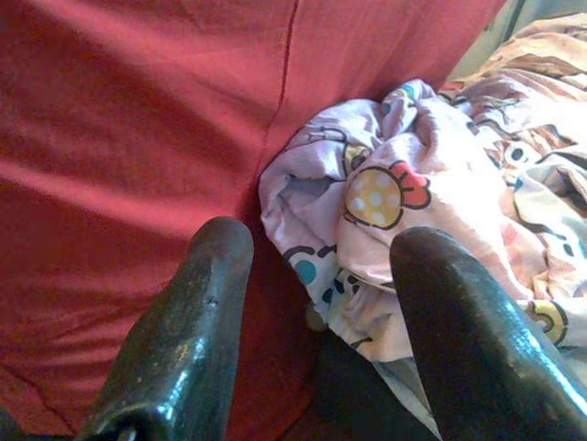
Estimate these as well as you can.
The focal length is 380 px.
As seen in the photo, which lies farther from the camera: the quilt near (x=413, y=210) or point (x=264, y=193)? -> point (x=264, y=193)
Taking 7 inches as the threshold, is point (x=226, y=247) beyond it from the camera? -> no
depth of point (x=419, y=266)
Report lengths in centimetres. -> around 8.6 centimetres
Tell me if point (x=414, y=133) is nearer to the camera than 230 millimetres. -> no
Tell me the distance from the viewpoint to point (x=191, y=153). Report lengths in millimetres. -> around 277 millimetres
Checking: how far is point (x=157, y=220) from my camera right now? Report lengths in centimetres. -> around 28.5 centimetres
